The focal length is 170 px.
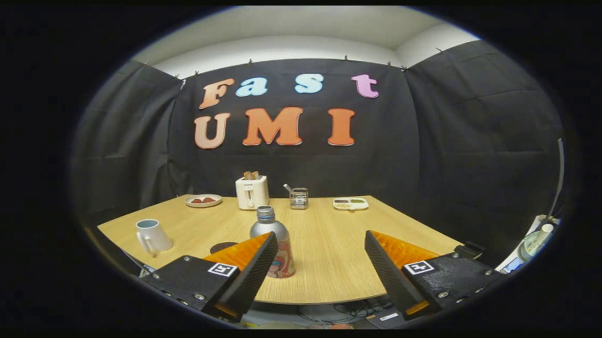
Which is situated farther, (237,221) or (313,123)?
(313,123)

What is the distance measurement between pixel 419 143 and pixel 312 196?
875 mm

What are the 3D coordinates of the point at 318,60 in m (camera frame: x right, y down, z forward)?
(0.110, -0.940, 1.027)

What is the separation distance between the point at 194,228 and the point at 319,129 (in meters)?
0.90

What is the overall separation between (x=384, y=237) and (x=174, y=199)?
120.1 cm

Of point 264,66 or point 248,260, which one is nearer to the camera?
point 248,260

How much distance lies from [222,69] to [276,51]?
524mm

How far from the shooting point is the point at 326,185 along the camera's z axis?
1.03 meters

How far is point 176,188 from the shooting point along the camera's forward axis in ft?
3.45

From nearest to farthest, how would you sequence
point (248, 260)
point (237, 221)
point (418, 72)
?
point (248, 260) < point (237, 221) < point (418, 72)

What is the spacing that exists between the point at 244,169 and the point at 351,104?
847 mm

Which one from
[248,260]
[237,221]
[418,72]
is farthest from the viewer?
[418,72]

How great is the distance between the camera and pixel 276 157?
104.5 centimetres

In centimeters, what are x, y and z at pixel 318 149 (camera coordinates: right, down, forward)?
(10.3, -13.3, 102.6)

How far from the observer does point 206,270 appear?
0.216 feet

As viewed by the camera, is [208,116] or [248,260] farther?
[208,116]

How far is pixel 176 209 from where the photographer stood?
68.8 cm

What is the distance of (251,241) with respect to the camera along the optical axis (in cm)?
12.9

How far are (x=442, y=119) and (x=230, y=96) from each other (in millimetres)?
1469

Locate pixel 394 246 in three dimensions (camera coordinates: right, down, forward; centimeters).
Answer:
(7.0, 6.9, 10.3)

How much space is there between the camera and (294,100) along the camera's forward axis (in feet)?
3.38

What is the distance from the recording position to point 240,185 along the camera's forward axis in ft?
2.54

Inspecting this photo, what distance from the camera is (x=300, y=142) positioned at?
1032mm
